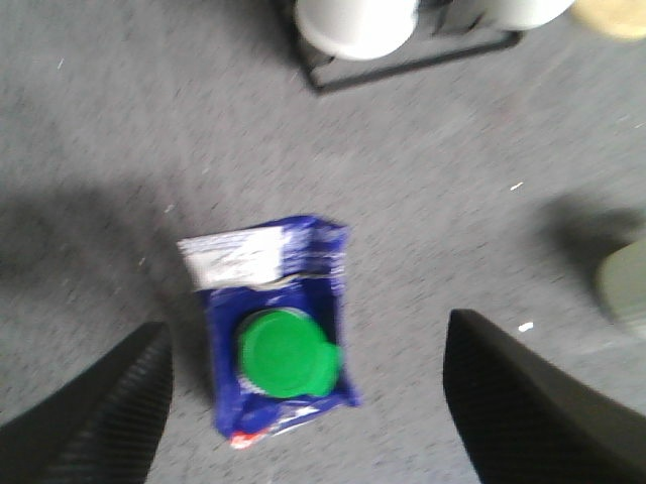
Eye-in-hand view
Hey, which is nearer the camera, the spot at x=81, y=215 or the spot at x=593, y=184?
spot at x=81, y=215

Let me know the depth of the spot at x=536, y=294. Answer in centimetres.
41.5

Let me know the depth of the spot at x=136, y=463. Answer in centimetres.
8.8

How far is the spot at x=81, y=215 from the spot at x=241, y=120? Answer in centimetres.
15.3

